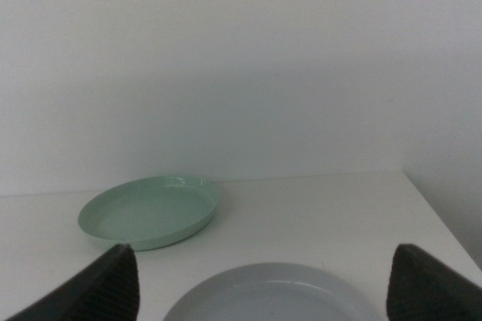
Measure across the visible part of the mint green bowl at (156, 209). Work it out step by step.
True size ~ 18.0 cm
Opposite edges: (83, 230), (217, 196)
Size in pixels = sqrt((217 - 83)**2 + (230 - 196)**2) = 138 px
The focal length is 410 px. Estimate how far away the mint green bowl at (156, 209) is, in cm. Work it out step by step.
Distance from the camera = focal length * true size / size in pixels = 410 * 18.0 / 138 = 53.5 cm
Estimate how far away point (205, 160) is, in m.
0.644
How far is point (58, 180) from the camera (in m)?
0.661
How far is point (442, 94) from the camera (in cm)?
59.7
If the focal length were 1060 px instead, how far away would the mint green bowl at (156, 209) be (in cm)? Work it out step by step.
Distance from the camera = focal length * true size / size in pixels = 1060 * 18.0 / 138 = 138.3 cm
